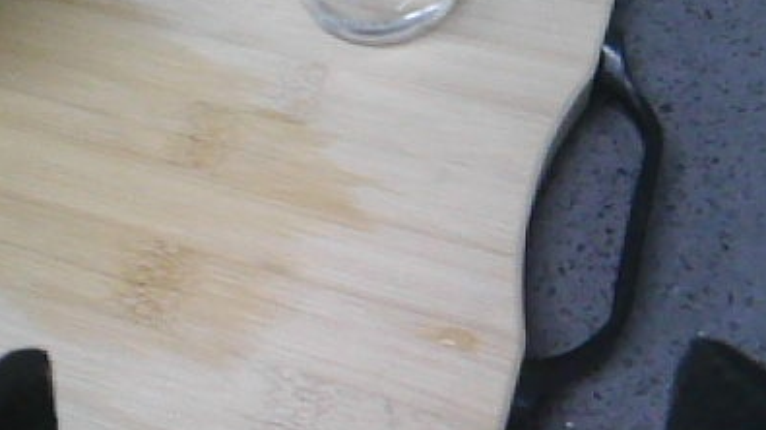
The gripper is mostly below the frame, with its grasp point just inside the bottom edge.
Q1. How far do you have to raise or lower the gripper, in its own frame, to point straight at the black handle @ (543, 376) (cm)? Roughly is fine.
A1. You'd move 4 centimetres down.

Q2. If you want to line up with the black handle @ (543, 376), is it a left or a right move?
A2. Going by the photo, right.

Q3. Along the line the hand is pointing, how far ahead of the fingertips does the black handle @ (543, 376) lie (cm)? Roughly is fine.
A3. 7 centimetres from the fingertips.

